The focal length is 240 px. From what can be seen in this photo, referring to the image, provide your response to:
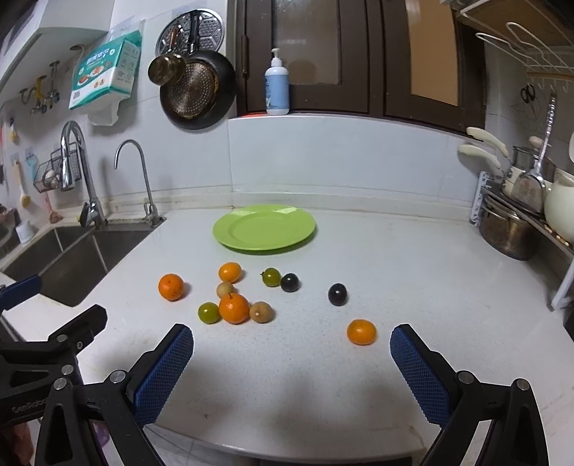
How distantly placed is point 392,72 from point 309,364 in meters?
0.698

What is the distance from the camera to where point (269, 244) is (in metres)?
0.447

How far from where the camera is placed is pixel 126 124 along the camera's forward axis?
57.8 centimetres

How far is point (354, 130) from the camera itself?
54.2 cm

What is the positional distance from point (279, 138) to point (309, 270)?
0.355 metres

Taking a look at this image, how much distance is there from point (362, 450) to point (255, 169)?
0.618 meters

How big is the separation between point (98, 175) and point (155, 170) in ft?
0.962

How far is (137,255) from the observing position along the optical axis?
44.5cm

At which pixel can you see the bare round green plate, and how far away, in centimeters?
[265,228], 52.9 centimeters

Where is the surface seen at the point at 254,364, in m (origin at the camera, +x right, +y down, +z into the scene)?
(-0.036, 0.144, 0.236)

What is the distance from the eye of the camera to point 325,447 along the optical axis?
0.147 m

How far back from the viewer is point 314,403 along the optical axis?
19.1cm

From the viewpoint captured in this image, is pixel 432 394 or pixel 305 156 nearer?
pixel 432 394

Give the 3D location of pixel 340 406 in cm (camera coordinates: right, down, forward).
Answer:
(5.2, 16.8, 18.6)

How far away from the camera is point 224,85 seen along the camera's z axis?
490 millimetres

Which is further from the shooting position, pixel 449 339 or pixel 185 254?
pixel 185 254

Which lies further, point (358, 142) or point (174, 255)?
point (358, 142)

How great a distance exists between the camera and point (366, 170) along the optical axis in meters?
0.584
